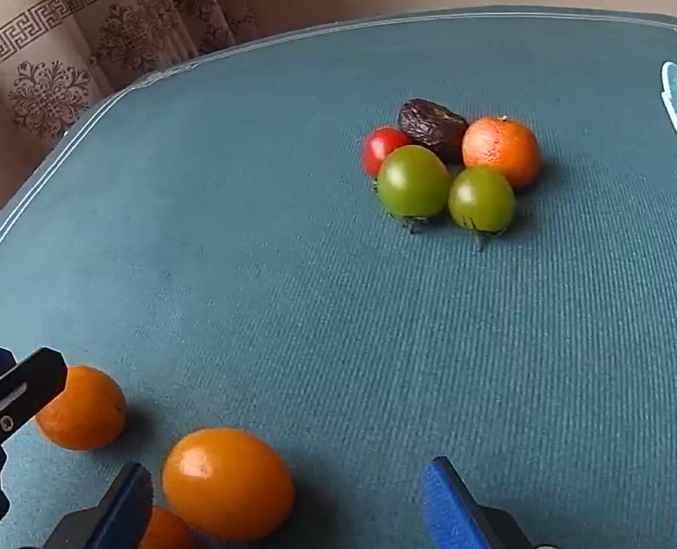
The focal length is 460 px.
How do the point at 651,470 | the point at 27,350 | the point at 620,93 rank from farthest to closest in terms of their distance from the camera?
the point at 620,93 → the point at 27,350 → the point at 651,470

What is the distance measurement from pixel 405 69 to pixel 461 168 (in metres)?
0.15

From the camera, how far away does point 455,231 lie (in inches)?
8.29

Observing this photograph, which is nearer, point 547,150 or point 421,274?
point 421,274

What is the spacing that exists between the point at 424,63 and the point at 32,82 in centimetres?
55.2

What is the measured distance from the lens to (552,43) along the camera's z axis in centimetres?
34.2

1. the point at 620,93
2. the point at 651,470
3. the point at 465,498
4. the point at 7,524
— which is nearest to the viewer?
the point at 465,498

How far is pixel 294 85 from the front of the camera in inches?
14.52

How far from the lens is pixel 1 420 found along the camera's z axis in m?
0.11

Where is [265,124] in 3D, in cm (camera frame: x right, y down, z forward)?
(-5.1, -11.2, 32.7)

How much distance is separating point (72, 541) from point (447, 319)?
0.15 m

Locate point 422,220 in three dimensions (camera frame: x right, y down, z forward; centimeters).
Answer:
(3.9, -2.5, 21.2)

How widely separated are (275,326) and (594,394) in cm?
13.2

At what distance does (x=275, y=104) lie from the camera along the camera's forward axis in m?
0.35

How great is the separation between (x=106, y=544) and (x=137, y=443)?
0.357 feet

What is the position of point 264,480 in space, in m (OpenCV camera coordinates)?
(-0.021, 0.060, 0.124)

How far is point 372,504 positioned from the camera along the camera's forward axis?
5.42 inches

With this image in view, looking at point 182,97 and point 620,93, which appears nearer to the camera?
point 620,93

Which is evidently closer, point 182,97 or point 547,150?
point 547,150

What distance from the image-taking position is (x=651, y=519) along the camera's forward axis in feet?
0.35

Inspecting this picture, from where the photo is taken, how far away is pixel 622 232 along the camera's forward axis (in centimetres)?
18.8

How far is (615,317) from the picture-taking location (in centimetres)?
16.0

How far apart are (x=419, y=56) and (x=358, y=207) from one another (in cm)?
20.6
